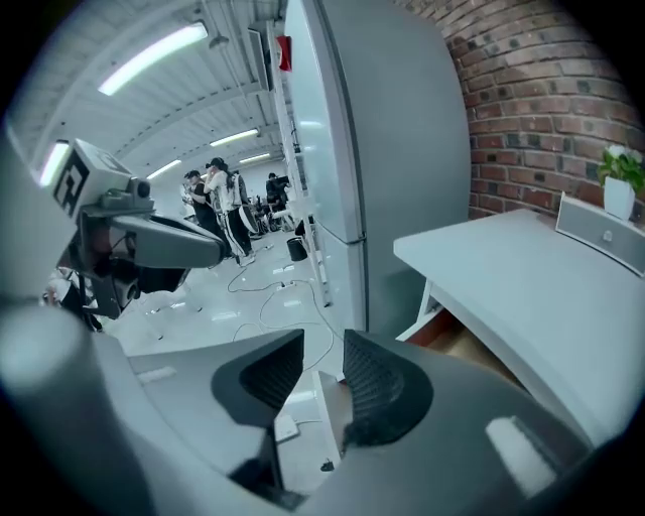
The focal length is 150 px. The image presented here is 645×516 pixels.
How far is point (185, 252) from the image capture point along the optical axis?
9.4 cm

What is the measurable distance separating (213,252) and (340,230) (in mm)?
307

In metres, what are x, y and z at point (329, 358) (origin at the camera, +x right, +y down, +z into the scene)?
(0.012, 0.563, 0.751)

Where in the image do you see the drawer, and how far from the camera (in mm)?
(459, 341), 228 mm

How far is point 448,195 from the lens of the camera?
40.1cm

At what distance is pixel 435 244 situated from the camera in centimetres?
18.1

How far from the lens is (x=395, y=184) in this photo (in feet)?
1.12

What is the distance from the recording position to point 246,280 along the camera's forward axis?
64.91 inches

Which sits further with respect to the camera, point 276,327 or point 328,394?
point 276,327

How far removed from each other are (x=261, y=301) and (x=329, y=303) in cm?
63.2

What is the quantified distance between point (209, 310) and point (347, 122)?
175.3 centimetres

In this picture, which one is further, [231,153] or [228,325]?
[231,153]

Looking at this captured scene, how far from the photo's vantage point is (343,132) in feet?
0.85

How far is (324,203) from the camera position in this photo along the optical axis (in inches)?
18.59

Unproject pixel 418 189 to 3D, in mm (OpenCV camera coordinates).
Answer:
(254, -184, 365)

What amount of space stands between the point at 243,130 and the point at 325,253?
436.0 cm

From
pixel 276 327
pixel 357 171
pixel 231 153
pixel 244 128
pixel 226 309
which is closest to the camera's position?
pixel 357 171

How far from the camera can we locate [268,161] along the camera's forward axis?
354.3 centimetres
